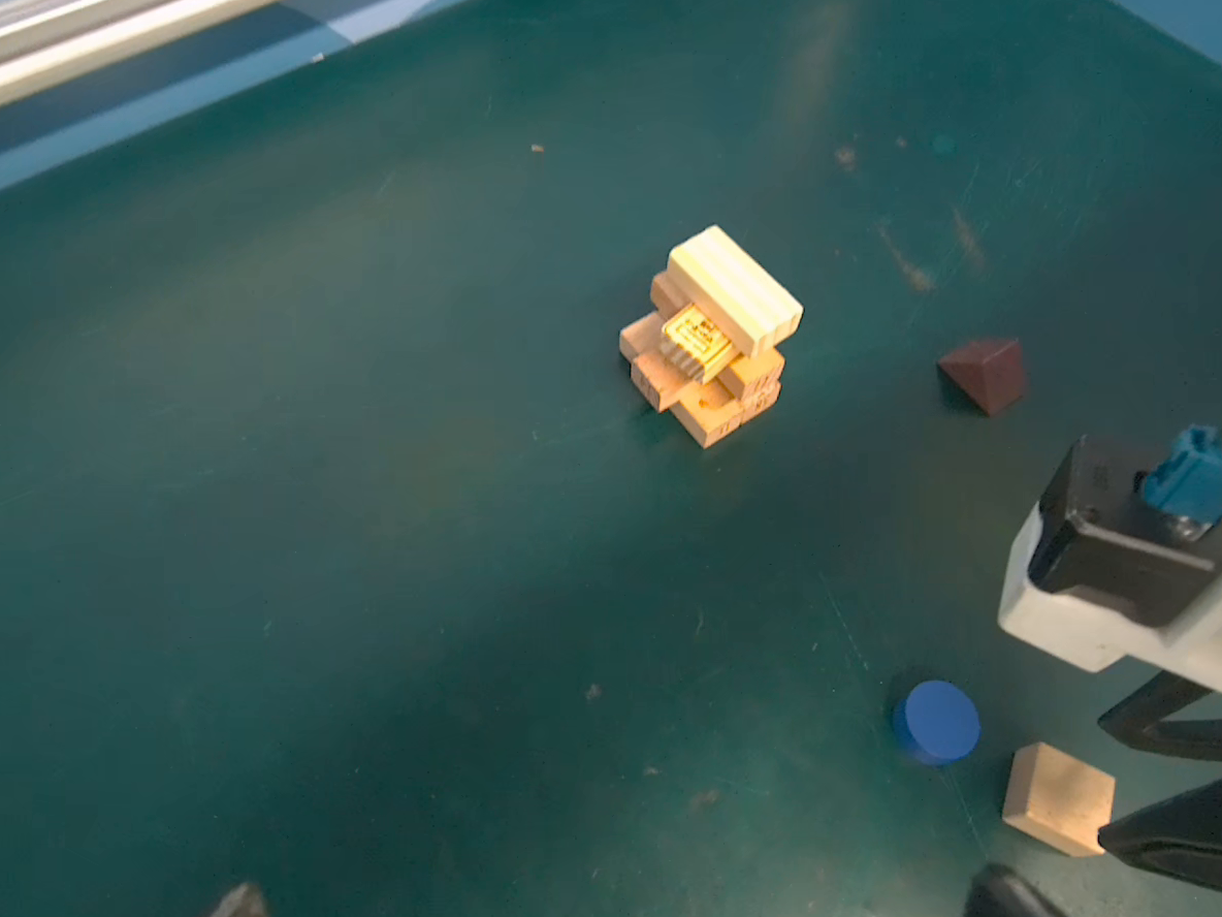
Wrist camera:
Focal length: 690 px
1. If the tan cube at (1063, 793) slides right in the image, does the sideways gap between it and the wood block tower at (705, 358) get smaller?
no
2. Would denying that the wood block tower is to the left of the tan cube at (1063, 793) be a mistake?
yes
